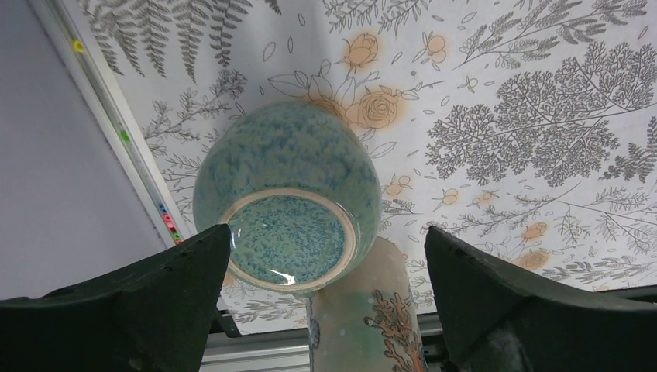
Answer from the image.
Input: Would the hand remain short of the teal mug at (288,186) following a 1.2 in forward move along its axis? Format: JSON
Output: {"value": false}
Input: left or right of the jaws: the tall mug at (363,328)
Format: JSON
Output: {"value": "right"}
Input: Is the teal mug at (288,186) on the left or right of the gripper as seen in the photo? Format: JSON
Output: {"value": "left"}
